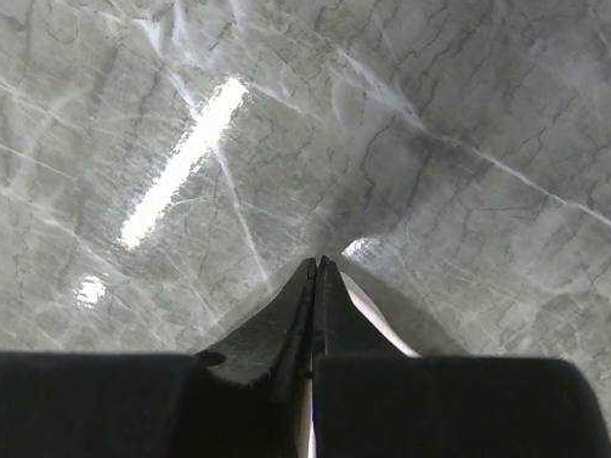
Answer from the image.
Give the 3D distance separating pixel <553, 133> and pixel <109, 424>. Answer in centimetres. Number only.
13.2
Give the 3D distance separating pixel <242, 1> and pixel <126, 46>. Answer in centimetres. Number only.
3.5
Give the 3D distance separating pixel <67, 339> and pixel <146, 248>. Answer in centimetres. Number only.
6.0
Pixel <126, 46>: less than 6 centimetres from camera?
no
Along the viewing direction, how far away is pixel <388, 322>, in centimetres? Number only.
17.0
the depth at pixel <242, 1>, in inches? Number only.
4.8
